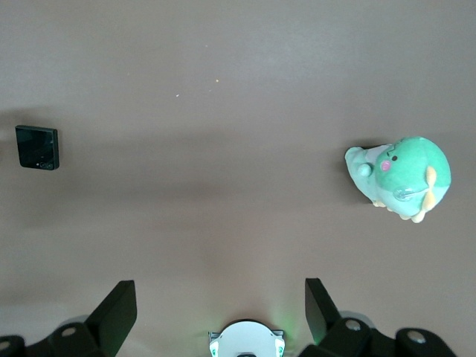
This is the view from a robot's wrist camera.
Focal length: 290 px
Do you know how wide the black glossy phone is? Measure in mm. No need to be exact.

approximately 77mm

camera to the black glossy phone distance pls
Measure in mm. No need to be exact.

approximately 562mm

